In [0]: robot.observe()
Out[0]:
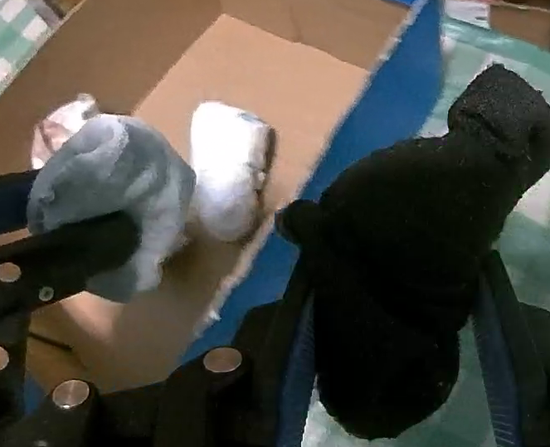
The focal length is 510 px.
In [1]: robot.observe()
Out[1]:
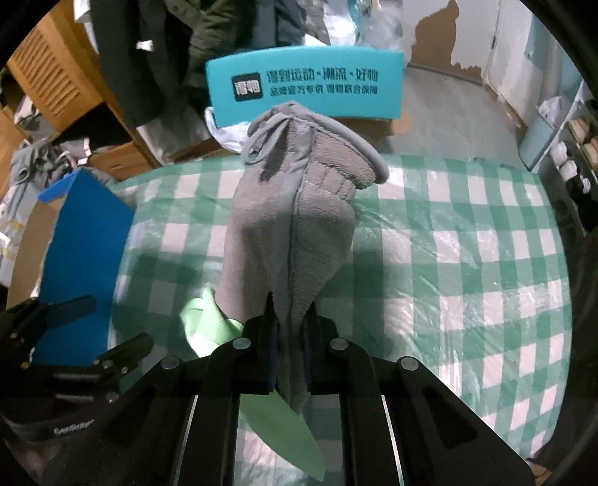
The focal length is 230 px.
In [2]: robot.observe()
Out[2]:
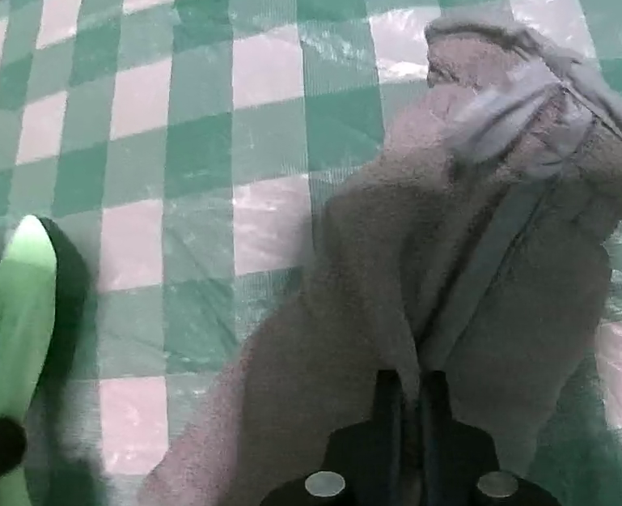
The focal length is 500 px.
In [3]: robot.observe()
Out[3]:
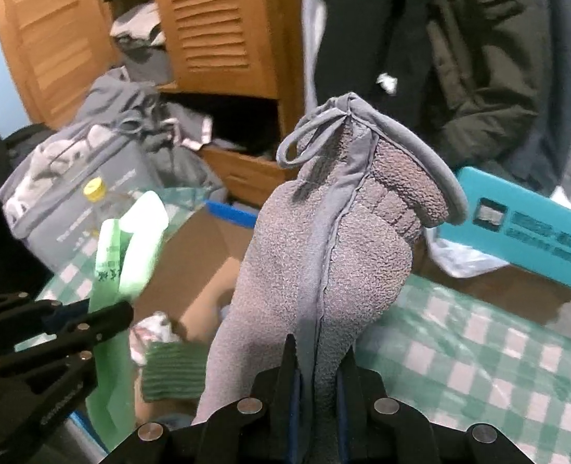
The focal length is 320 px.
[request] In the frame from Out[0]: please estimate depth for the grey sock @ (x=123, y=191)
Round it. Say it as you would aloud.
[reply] fourteen centimetres
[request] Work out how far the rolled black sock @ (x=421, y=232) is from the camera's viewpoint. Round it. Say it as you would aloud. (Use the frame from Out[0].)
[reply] ten centimetres
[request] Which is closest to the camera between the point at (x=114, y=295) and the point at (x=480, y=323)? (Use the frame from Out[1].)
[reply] the point at (x=480, y=323)
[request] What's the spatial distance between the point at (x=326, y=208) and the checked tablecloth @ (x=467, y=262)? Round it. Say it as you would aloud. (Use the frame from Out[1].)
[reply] nineteen centimetres
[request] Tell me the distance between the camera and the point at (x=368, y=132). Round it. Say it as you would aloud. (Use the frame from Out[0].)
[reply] twenty-five centimetres
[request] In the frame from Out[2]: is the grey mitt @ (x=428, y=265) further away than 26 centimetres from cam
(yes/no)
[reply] no
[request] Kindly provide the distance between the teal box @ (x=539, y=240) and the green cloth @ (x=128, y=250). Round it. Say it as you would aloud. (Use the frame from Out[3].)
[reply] fifty-seven centimetres
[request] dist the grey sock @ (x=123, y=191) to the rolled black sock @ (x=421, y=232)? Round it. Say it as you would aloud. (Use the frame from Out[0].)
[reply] nine centimetres
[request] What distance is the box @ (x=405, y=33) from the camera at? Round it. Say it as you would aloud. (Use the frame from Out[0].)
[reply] twenty-three centimetres
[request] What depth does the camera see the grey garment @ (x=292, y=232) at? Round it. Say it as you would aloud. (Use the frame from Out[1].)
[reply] eleven centimetres
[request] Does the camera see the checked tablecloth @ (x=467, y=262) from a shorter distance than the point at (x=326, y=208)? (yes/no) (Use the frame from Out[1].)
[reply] no
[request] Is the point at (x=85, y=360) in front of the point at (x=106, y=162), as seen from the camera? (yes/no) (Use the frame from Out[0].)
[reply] no
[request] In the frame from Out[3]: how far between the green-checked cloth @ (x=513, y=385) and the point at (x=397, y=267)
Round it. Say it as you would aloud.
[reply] thirty-four centimetres
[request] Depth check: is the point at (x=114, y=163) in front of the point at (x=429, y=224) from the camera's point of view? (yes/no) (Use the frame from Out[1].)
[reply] no
